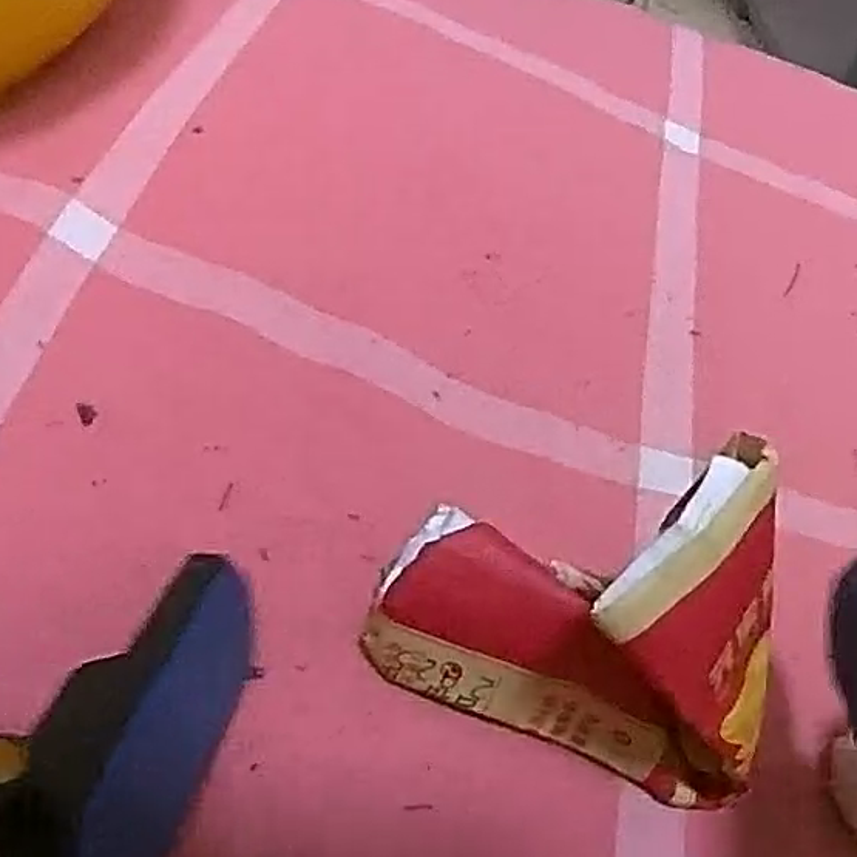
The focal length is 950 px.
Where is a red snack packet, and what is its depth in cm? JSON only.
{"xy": [643, 672], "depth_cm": 9.5}
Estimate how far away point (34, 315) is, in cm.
12.9
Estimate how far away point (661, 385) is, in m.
0.171
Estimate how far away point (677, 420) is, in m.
0.166
